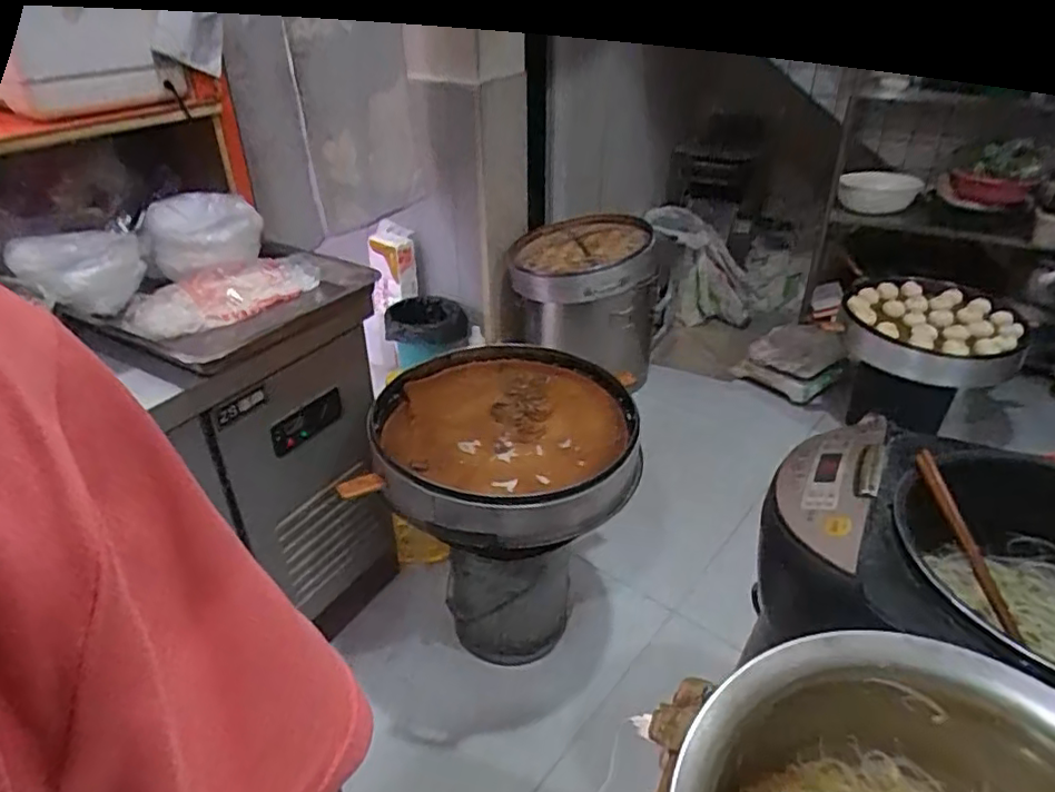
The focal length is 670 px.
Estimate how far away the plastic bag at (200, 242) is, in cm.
99.1
